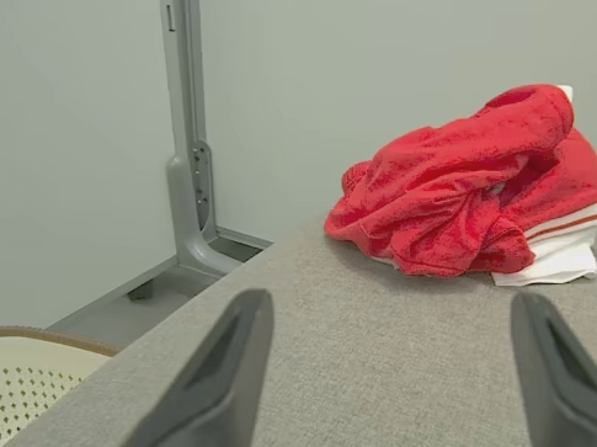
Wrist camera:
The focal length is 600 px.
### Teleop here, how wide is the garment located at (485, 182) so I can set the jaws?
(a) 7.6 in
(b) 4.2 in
b

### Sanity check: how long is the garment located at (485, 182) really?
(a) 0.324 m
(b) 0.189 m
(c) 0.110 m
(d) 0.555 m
b

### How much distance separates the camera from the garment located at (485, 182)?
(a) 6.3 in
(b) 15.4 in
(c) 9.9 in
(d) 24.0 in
b

